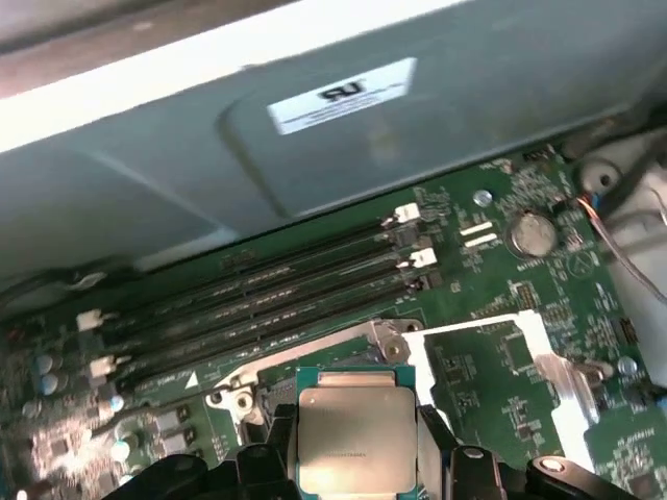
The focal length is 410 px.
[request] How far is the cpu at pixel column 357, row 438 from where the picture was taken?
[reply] roughly 14.4 centimetres
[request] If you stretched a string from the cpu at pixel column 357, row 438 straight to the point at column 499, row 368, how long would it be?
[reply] roughly 8.1 centimetres
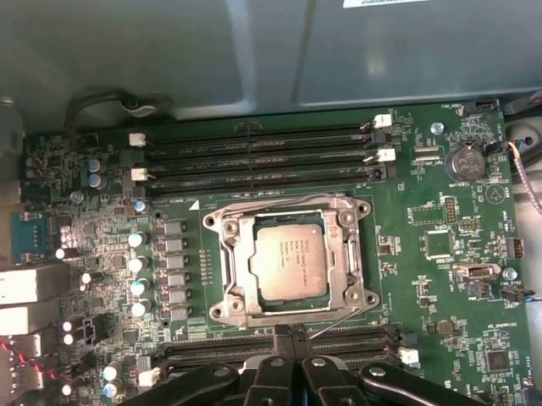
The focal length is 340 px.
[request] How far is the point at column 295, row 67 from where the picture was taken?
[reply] roughly 15.3 centimetres
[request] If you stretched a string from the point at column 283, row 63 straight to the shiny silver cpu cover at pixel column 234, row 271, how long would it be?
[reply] roughly 11.7 centimetres
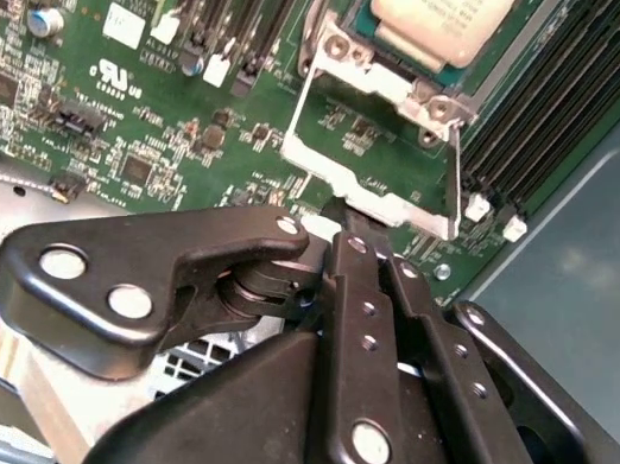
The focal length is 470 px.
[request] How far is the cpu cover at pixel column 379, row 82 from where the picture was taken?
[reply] roughly 17.5 centimetres
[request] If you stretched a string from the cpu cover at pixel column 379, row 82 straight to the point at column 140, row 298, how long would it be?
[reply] roughly 13.3 centimetres
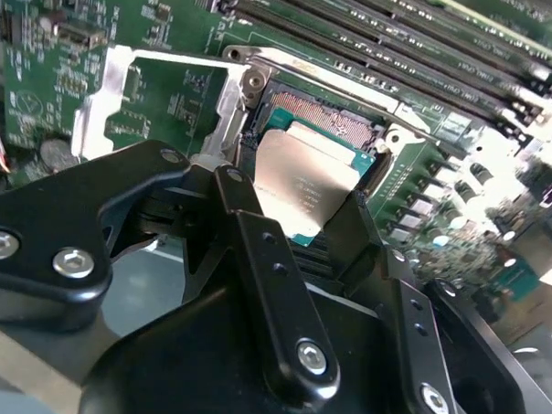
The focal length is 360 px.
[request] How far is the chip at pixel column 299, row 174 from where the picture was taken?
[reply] roughly 14.5 centimetres
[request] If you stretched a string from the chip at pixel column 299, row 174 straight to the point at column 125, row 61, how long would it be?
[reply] roughly 7.3 centimetres
